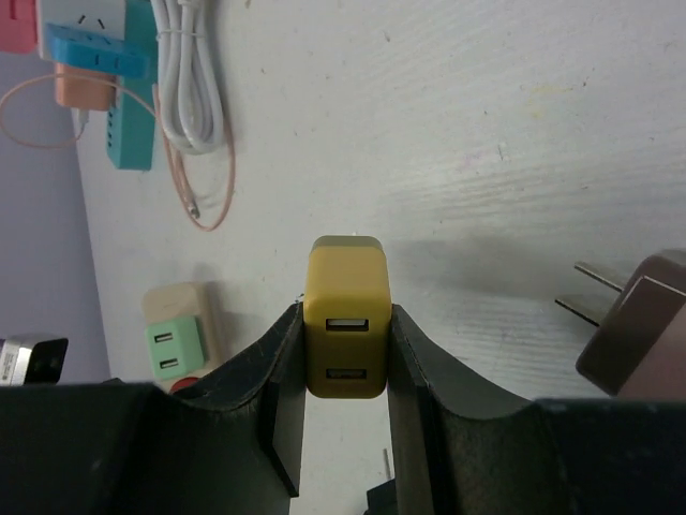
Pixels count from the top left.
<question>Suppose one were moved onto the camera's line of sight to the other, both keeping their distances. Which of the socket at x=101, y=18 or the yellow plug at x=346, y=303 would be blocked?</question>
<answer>the socket</answer>
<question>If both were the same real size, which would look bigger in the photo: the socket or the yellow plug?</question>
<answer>the yellow plug</answer>
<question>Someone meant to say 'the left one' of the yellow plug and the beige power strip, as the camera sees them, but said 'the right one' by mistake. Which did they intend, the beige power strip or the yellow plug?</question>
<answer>the beige power strip</answer>
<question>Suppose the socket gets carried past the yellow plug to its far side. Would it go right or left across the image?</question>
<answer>right</answer>
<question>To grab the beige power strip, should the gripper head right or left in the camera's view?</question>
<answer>left</answer>
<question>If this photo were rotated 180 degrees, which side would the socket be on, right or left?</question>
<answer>right</answer>
